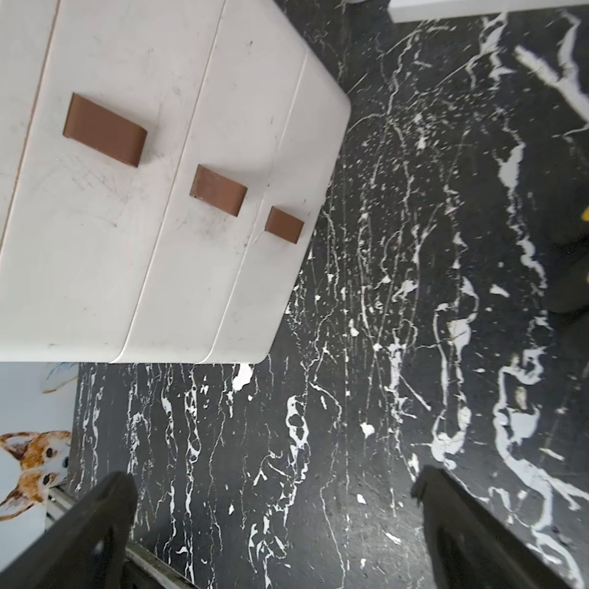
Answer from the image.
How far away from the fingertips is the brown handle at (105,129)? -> 18.0 cm
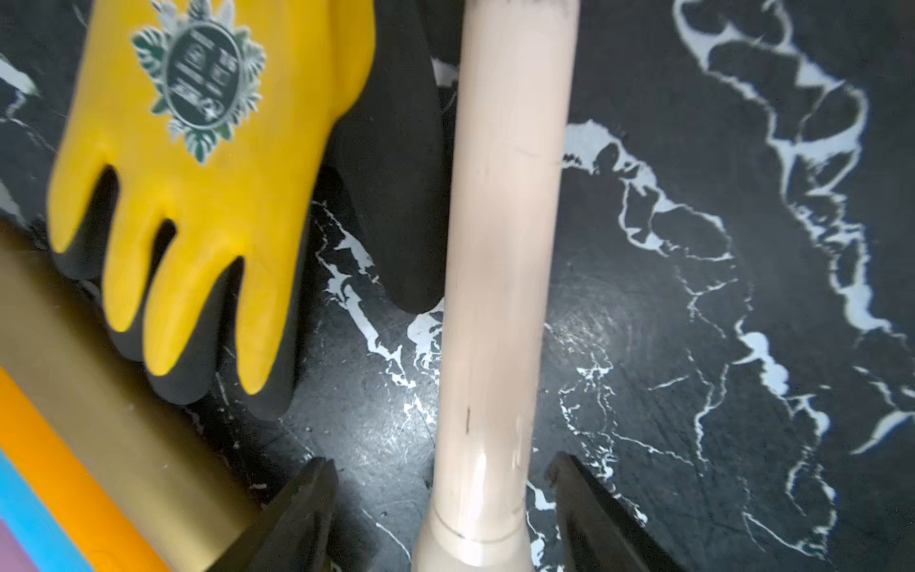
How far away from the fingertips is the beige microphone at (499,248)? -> 6.4 cm
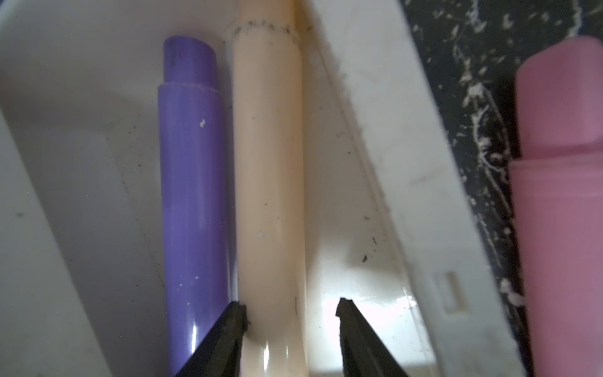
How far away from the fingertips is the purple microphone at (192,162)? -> 8.0 cm
